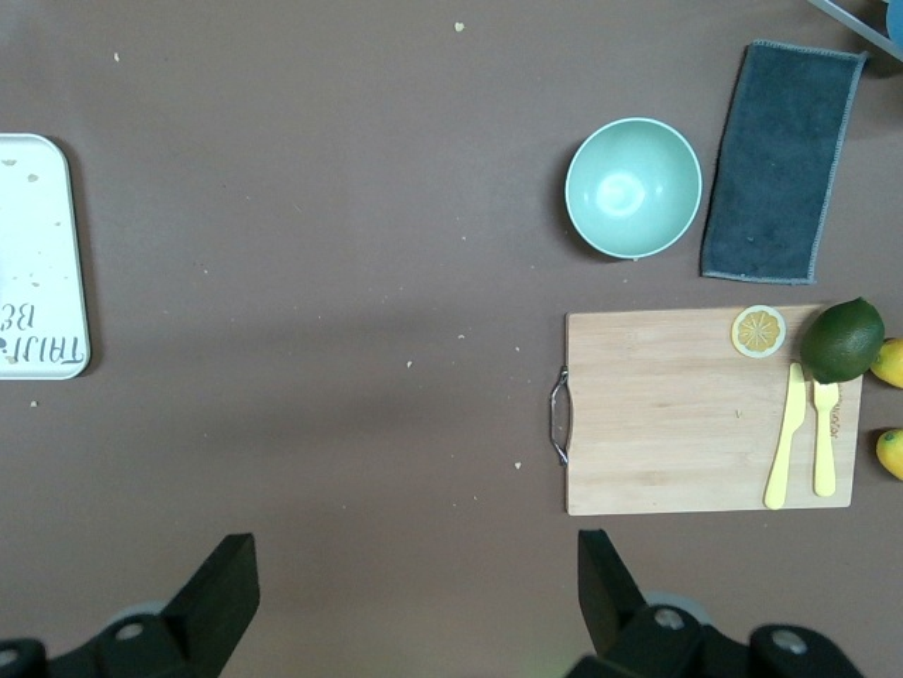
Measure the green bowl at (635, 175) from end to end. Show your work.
True span ~ 13.5 cm
Edge pixels: (634, 117), (634, 257)
Span in pixels = 257 - 117 = 140 px
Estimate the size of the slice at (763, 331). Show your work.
True span ~ 5.9 cm
Edge pixels: (731, 331), (785, 331)
Span in pixels = 785 - 731 = 54 px
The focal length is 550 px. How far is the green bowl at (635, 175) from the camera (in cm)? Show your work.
Depth = focal length * true span / span in pixels = 550 * 13.5 / 140 = 53.0 cm
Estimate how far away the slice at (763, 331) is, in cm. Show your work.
Depth = focal length * true span / span in pixels = 550 * 5.9 / 54 = 60.1 cm
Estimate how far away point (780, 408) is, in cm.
60.8
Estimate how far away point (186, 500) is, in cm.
64.9
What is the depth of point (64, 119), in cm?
57.7
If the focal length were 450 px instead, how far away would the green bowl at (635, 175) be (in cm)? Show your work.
Depth = focal length * true span / span in pixels = 450 * 13.5 / 140 = 43.4 cm
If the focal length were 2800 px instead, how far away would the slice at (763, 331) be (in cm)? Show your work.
Depth = focal length * true span / span in pixels = 2800 * 5.9 / 54 = 305.9 cm
